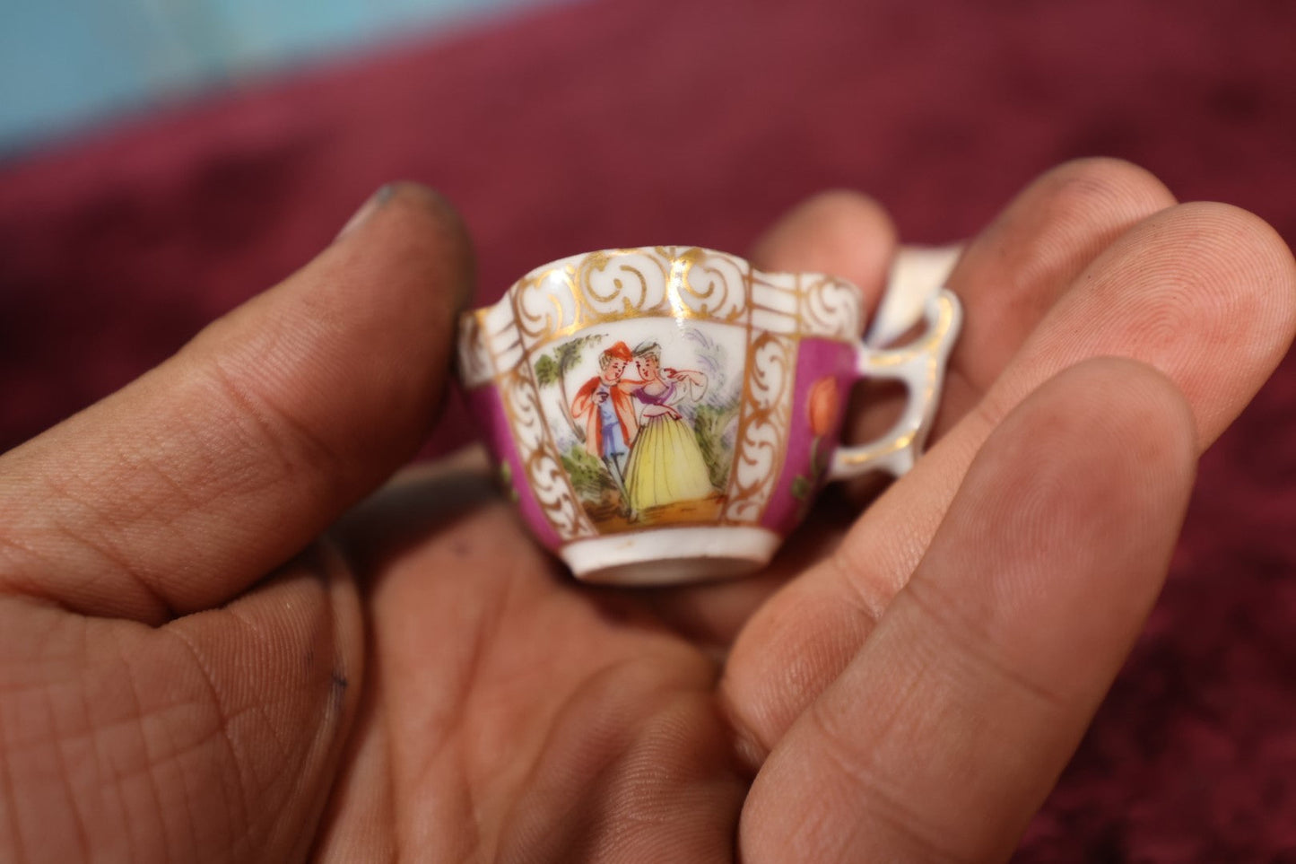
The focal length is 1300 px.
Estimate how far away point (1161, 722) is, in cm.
14.8
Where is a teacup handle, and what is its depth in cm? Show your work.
Pixel: (919, 386)
Endpoints: (856, 475), (952, 293)
Apparent size = sqrt((952 - 856)^2 + (475 - 293)^2) = 206 px
Real size ≈ 2.2 cm
Depth = focal length * real size / apparent size = 1300 * 2.2 / 206 = 13.9 cm
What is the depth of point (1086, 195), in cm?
13.4
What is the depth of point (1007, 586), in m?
0.103
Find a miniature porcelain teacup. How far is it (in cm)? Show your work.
Pixel: (681, 406)
Endpoints: (478, 422), (941, 383)
Apparent size = sqrt((941 - 478)^2 + (422 - 383)^2) = 465 px
Real size ≈ 4.6 cm
Depth = focal length * real size / apparent size = 1300 * 4.6 / 465 = 12.9 cm
